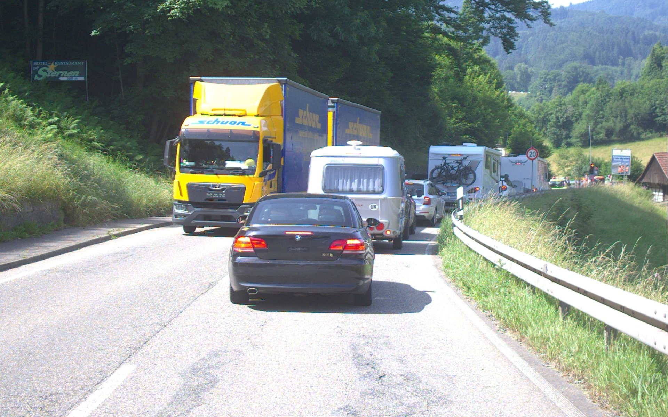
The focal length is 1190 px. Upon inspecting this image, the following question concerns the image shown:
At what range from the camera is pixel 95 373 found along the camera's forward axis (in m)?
9.31

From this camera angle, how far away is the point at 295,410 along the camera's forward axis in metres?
7.90

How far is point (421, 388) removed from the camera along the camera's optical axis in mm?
8989

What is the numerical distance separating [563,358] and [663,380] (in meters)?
2.14

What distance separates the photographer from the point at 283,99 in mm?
31076

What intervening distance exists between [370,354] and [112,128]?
32266 millimetres

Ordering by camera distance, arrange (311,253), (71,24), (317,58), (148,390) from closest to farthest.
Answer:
(148,390) < (311,253) < (71,24) < (317,58)

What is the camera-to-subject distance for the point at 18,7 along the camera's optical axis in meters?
53.0

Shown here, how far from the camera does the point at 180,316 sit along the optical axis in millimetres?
13292

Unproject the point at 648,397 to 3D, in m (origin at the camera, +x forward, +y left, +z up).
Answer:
(7.75, -2.06, -1.25)

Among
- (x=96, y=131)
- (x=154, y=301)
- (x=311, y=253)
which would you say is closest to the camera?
(x=311, y=253)

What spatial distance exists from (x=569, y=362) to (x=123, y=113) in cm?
3739

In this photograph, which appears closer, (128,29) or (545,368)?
(545,368)

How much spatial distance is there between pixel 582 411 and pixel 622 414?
0.42m

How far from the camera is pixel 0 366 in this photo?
9.61 meters

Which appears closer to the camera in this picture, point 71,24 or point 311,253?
point 311,253

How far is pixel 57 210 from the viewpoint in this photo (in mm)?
27872

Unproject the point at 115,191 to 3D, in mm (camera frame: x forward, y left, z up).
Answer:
(32514, 5897, 341)

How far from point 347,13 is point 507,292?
3776 cm

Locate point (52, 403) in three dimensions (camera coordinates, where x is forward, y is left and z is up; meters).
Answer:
(8.07, 1.89, -1.34)

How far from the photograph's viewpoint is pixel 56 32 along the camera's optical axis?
4804 cm

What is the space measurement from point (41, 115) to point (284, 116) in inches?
464

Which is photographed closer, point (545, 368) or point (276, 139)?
point (545, 368)
